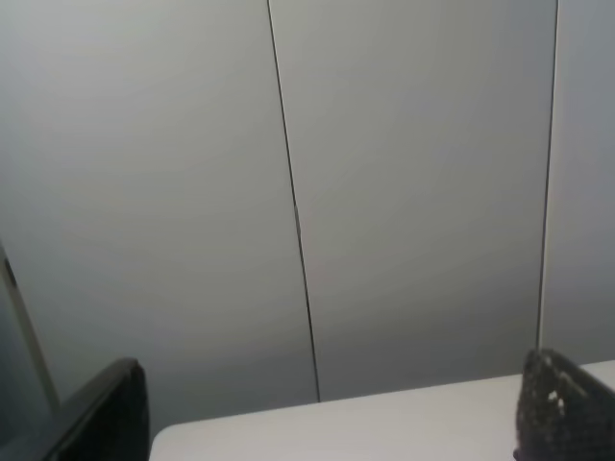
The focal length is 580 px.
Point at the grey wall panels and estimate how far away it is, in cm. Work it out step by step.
Pixel: (403, 192)
Opposite edges: (297, 200), (543, 200)
Apparent span = 543 − 297 = 246 px
Physical span ≈ 36.2 cm
Depth = focal length × physical span / apparent span = 580 × 36.2 / 246 = 85.3 cm
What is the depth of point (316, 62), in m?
0.754
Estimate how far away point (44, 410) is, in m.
0.917
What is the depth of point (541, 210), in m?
0.872
